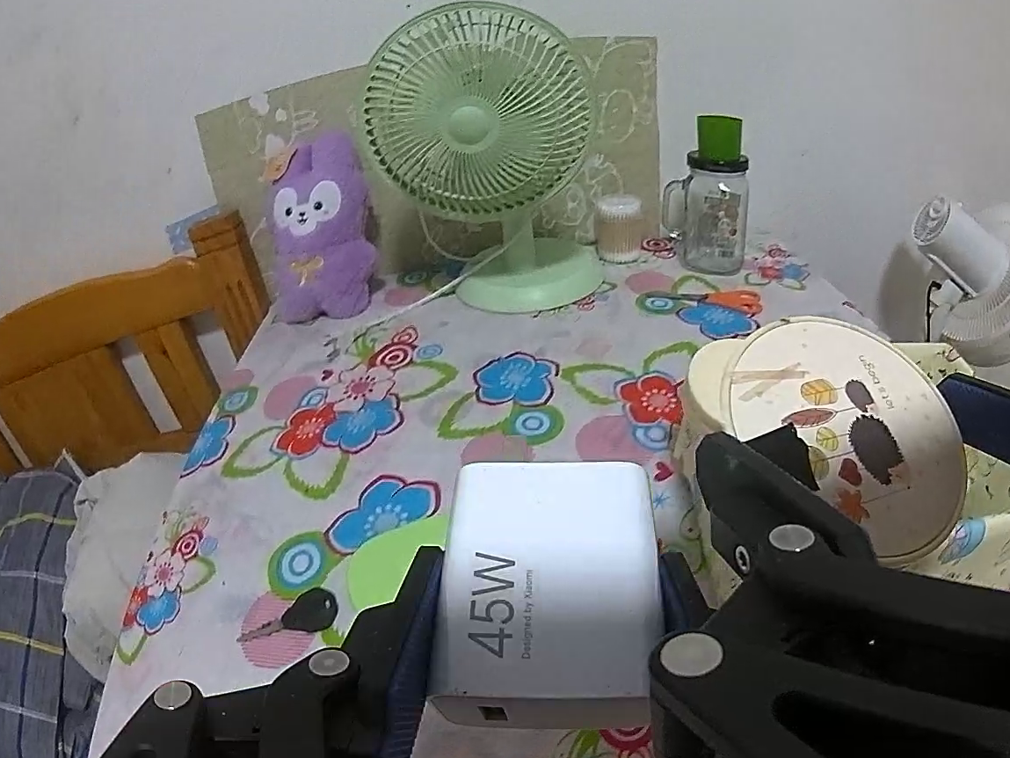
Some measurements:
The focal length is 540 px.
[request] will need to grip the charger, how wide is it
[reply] 4.3 cm
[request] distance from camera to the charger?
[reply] 10.0 cm
